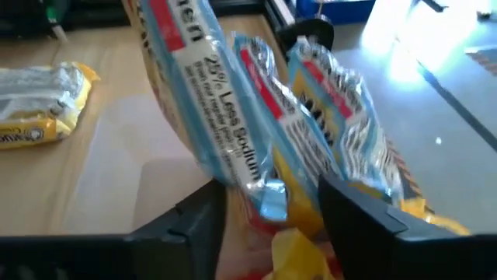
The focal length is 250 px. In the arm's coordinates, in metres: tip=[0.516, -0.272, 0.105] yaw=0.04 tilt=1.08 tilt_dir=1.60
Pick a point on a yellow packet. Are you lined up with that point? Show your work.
Yellow packet: at (299, 249)
Where the gripper would land, going straight down: (277, 182)
Gap right in the image: about 0.008 m
Gap up in the image: about -0.025 m
Image right, in the arm's axes = (cos(yaw), sin(yaw)) = (cos(0.04), sin(0.04)) = (0.999, 0.040)
Image up, in the arm's axes = (-sin(yaw), cos(yaw)) = (-0.040, 0.999)
Move = gap right * image right + gap up * image up = 0.008 * (0.999, 0.040) + (-0.025) * (-0.040, 0.999) = (0.009, -0.025) m
New position = tip + move = (0.516, -0.272) + (0.009, -0.025) = (0.525, -0.297) m
Length of the move = sqrt(0.009^2 + (-0.025)^2) = 0.027 m
Lined up (within 0.02 m)? 0.027 >= 0.02, so no
